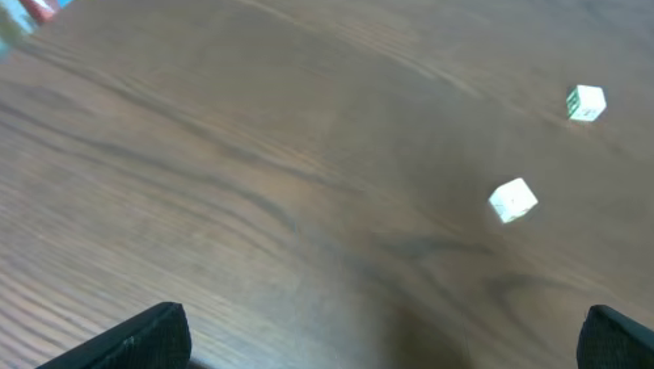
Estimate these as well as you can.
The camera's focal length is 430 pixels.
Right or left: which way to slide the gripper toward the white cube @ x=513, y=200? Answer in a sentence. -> To reach the white cube @ x=513, y=200, the hand has to go right.
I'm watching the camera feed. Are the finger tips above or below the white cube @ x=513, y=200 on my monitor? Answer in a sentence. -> In the image, the finger tips are below the white cube @ x=513, y=200.
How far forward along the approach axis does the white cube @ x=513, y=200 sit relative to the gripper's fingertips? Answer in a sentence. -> Looking down the gripper's axis, the fingertips are behind the white cube @ x=513, y=200 by 29.8 centimetres.
